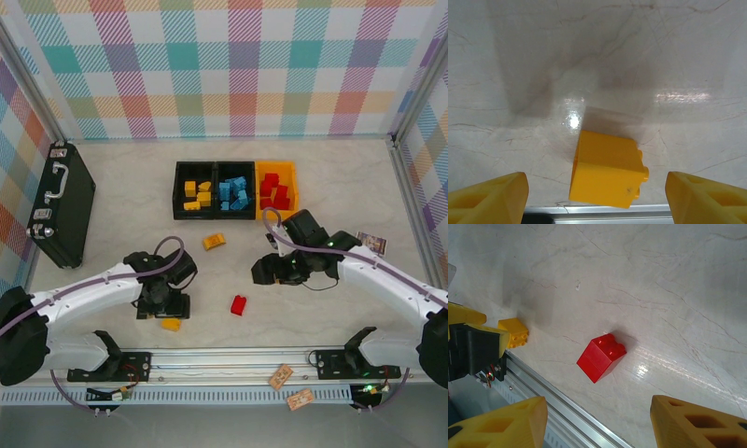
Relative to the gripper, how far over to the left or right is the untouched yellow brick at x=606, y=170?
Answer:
0.2 in right
